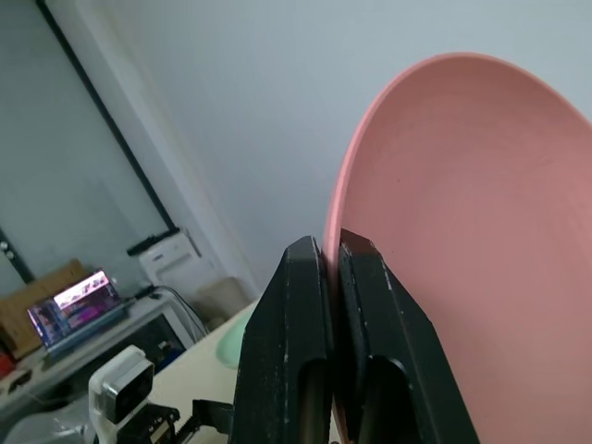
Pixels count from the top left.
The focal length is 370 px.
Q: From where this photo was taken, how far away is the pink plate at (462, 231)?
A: approx. 5.5 inches
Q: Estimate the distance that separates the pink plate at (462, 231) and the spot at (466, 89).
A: approx. 2.2 inches
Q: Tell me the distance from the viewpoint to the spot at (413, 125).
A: approx. 5.1 inches
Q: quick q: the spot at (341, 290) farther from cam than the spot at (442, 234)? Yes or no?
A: no
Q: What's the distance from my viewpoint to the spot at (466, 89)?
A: approx. 5.7 inches
